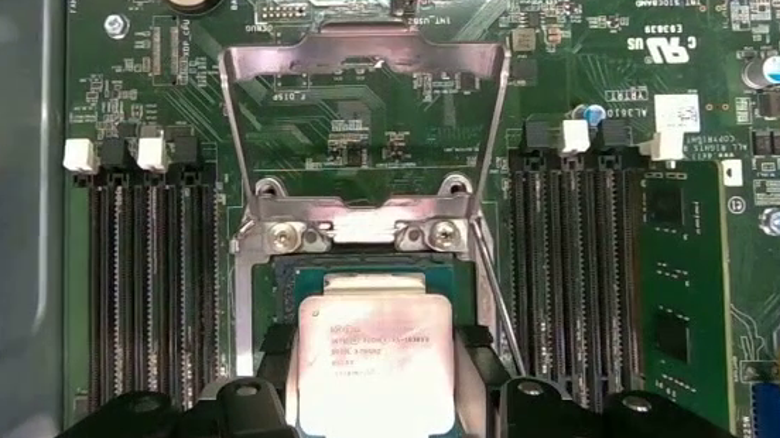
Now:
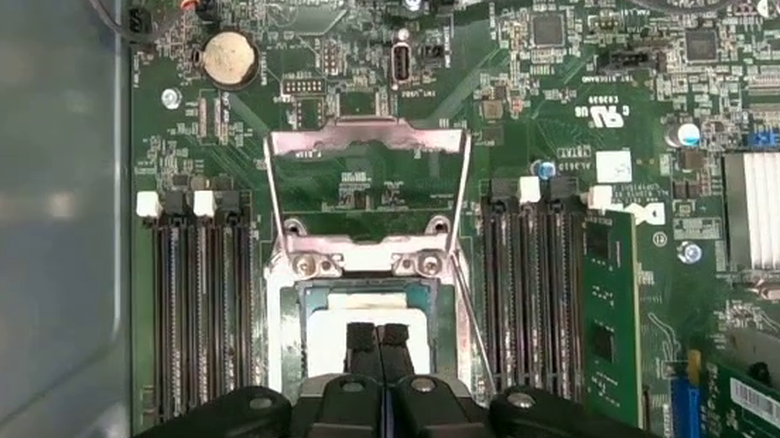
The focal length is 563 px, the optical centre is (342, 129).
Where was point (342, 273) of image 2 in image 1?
[331, 246]
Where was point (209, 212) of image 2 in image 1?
[157, 164]
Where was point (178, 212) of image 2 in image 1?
[118, 165]
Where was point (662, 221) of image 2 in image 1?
[738, 182]
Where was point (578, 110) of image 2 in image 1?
[631, 42]
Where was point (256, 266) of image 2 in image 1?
[222, 238]
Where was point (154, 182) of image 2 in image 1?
[94, 133]
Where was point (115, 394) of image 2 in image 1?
[38, 401]
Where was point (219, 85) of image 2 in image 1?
[177, 9]
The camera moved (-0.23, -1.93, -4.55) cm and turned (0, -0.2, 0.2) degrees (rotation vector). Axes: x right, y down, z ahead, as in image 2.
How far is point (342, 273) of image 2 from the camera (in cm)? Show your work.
Match in image 1: (331, 246)
Lens distortion: small
With the camera's turn undone = (331, 246) rotated by (0, 0.2, -0.2) degrees = (333, 246)
Parallax in y = 246 - 273 = -27 px
Pixels from centre = 246 - 129 = 117 px
Depth = (focal length * move down - pixels from centre * move ahead) / parallax = (563 * (-1.93) - 117 * (-4.55)) / (-27) = (-1086.59 - (-532.35)) / (-27) = -554.24 / (-27) = 20.5 cm
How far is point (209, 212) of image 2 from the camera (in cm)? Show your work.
Match in image 1: (157, 164)
Lens distortion: small
With the camera's turn undone = (157, 164) rotated by (0, 0.2, -0.2) degrees = (159, 165)
Parallax in x = 159 - 209 = -50 px
Pixels from centre = 159 - 342 = -183 px
Depth = (focal length * move right - pixels from centre * move ahead) / parallax = (563 * (-0.23) - (-183) * (-4.55)) / (-50) = (-129.49 - 832.65) / (-50) = -962.14 / (-50) = 19.2 cm
